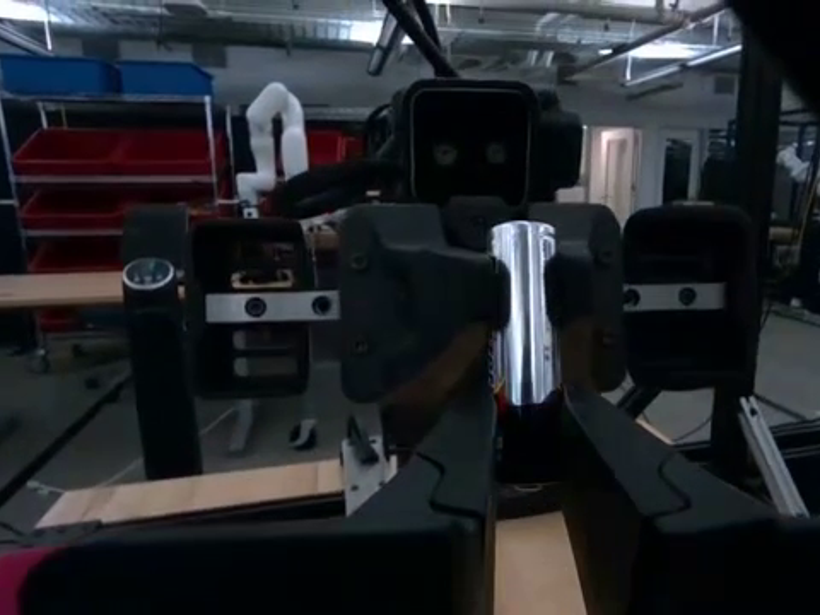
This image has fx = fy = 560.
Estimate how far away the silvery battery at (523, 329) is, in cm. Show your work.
Physical size ≈ 3.7 cm
Edge pixels: (521, 221), (526, 405)
Apparent size = √((526 - 521)² + (405 - 221)²) = 184 px
Depth = focal length · physical size / apparent size = 560 · 3.7 / 184 = 11.3 cm
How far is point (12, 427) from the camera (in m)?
2.659
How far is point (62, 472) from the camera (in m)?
2.304
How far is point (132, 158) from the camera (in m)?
3.327
